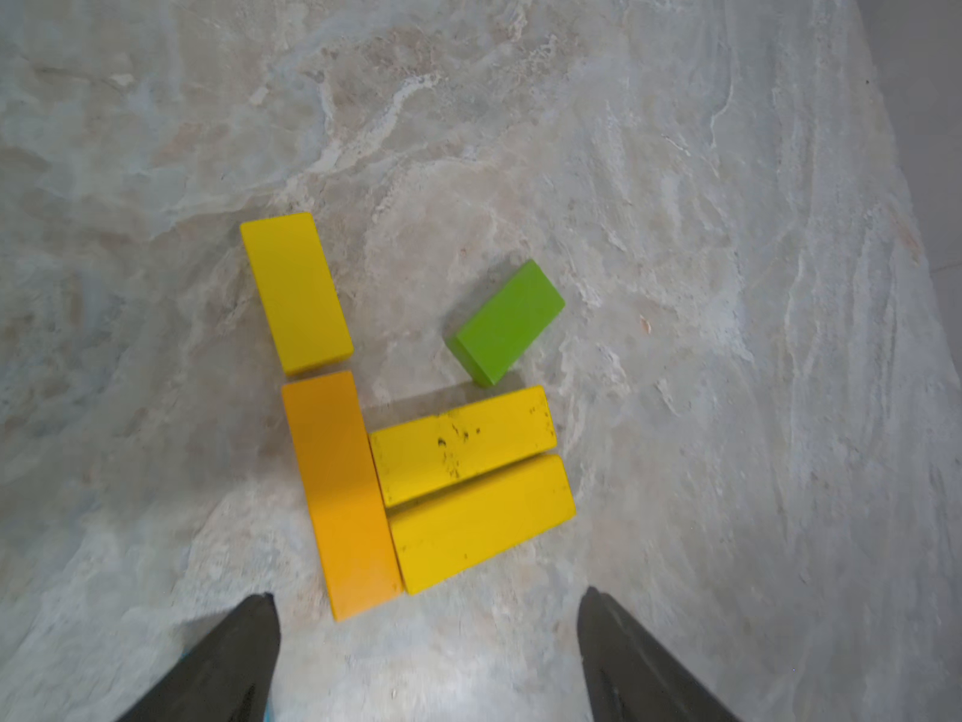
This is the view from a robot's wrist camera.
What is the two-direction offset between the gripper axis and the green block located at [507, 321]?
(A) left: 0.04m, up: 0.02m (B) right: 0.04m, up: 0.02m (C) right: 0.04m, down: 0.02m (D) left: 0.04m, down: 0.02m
(B)
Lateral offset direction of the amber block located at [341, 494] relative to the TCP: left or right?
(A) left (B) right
(A)
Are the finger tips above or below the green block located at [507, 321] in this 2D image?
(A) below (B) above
(A)
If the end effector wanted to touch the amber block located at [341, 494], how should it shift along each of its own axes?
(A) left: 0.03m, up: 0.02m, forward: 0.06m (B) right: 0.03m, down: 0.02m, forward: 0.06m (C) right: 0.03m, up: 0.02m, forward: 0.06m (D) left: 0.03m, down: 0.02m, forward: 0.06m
(D)
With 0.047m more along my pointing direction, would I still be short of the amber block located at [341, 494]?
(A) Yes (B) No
(A)
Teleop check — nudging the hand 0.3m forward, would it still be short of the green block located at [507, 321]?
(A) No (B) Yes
(A)
